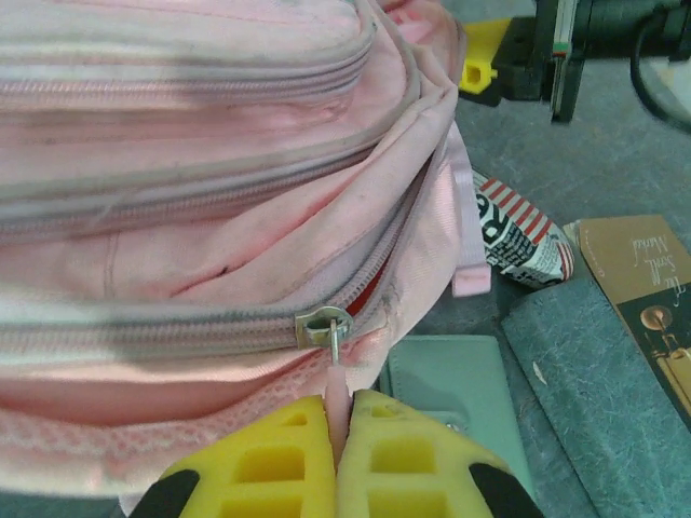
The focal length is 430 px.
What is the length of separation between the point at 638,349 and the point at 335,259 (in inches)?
9.98

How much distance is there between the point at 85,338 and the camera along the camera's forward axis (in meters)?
0.110

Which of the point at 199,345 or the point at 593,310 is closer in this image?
the point at 199,345

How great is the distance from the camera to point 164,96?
0.134 metres

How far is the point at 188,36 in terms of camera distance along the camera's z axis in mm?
136

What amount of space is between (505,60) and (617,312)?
0.185 m

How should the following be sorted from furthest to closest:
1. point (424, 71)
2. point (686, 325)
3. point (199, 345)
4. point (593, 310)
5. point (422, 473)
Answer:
point (686, 325)
point (593, 310)
point (424, 71)
point (199, 345)
point (422, 473)

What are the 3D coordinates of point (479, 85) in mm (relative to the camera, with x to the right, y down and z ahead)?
(76, -95, 230)

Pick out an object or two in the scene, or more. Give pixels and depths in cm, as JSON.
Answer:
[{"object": "metal slider", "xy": [323, 325], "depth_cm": 12.3}]

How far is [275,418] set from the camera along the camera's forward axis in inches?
3.12

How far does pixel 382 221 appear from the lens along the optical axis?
145mm

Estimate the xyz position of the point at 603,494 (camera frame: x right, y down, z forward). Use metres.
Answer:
(0.142, 0.127, 0.227)

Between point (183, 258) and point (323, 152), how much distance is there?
0.063 m

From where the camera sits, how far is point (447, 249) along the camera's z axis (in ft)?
0.501

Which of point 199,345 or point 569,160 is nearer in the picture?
point 199,345

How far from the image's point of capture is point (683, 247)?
364mm

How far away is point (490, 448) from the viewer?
21.6 centimetres

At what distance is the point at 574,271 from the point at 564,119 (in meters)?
0.114
